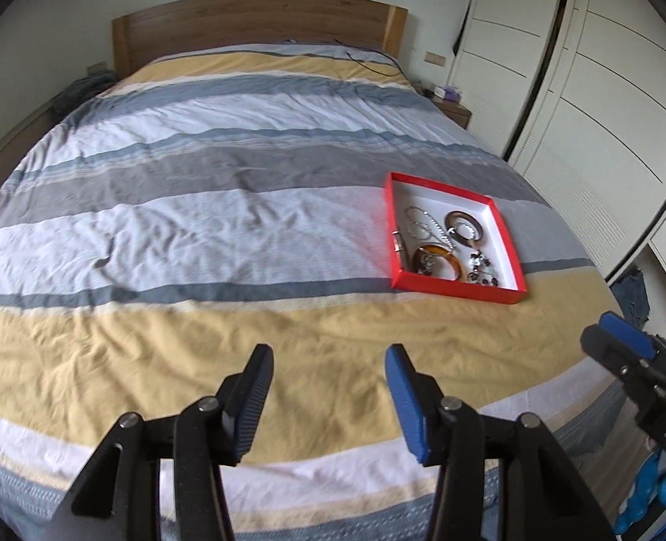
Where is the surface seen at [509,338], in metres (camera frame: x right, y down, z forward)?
(0.235, 0.089, 0.312)

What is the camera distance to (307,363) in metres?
0.263

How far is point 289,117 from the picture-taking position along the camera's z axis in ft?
2.108

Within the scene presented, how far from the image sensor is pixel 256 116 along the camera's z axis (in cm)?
63.0

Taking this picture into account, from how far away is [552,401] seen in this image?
0.249 m

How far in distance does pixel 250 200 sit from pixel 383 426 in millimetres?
351

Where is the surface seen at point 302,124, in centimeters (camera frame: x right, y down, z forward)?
(-7.4, -36.0, 62.3)

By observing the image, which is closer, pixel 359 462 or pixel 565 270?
pixel 359 462

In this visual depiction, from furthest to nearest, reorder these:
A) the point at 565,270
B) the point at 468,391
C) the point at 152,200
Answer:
the point at 565,270 > the point at 152,200 > the point at 468,391

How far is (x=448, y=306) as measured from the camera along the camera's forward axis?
0.338 metres

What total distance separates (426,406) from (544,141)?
161.3cm

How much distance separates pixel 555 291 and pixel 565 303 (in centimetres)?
3.2

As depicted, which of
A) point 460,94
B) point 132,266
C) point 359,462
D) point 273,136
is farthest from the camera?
point 460,94

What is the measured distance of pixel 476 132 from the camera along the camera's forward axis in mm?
1526

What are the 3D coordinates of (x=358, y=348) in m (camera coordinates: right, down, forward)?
(0.026, 0.081, 0.285)

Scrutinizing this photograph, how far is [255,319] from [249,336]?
0.071ft

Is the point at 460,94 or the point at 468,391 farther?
the point at 460,94

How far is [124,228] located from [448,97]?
78.21 inches

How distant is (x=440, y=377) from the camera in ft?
0.887

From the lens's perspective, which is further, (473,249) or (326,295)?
(473,249)

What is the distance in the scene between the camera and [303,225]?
15.25 inches

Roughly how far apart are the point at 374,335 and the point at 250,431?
0.763 feet

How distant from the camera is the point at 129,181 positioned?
410 millimetres
